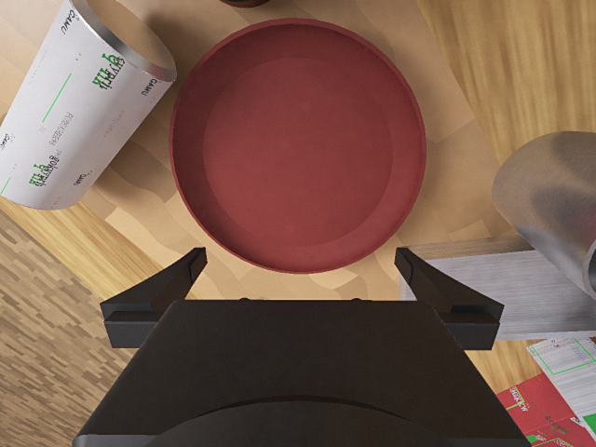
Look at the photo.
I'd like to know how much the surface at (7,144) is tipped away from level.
19°
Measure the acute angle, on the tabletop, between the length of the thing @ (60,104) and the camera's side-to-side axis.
41°
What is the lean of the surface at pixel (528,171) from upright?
4°
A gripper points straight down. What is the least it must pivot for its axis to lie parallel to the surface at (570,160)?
3°
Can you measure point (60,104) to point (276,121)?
11 centimeters
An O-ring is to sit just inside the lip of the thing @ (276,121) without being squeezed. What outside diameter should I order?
16 centimeters
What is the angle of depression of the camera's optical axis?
61°
